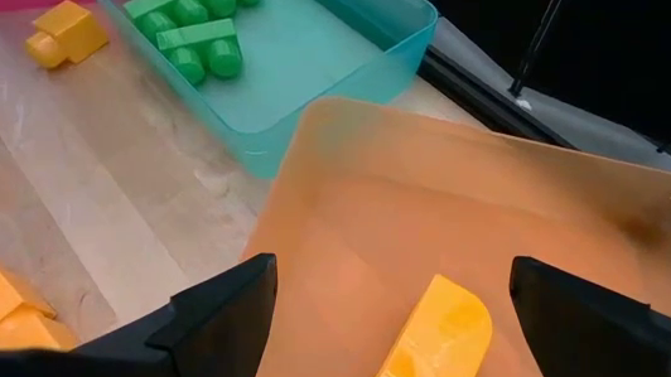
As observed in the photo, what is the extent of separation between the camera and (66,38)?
1.188 ft

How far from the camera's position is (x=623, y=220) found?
269 millimetres

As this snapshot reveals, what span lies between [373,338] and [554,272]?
0.18m

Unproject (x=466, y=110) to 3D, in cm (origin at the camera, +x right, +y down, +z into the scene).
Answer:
(11.1, -6.6, 34.2)

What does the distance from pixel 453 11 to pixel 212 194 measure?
5.194 ft

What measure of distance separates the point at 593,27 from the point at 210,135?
1291mm

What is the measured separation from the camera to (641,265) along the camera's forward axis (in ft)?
0.87

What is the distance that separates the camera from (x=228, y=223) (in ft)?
0.97

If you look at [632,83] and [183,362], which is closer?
[183,362]

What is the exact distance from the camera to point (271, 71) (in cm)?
36.9

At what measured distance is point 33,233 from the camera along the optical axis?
0.29 meters

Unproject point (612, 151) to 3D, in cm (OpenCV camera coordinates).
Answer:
(94.9, -12.6, 133.7)

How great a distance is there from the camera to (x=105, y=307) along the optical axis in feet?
0.87

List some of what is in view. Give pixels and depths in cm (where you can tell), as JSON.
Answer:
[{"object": "yellow block", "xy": [440, 347], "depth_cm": 18.3}, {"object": "orange tray", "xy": [560, 260]}]

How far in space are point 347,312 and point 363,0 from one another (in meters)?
0.27

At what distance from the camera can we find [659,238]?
0.849ft

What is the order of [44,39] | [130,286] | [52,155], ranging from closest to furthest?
[130,286] < [52,155] < [44,39]

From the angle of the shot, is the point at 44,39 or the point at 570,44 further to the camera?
the point at 570,44
